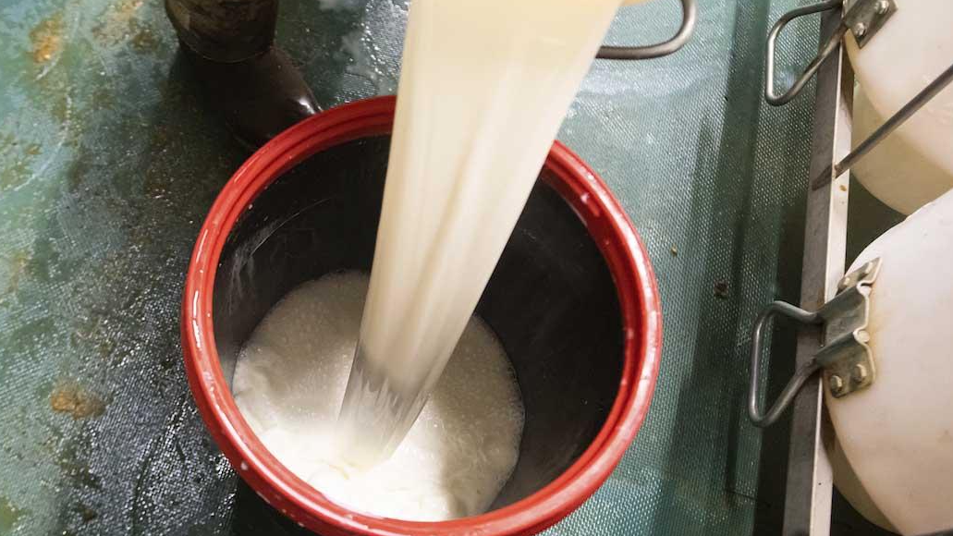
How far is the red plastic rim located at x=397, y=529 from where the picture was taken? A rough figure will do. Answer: 82 cm
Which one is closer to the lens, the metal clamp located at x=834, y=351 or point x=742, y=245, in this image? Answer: the metal clamp located at x=834, y=351
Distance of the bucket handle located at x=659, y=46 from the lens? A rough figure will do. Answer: 102 cm
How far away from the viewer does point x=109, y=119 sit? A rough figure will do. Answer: 122 cm
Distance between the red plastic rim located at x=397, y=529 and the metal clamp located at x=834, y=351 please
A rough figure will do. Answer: 42 cm
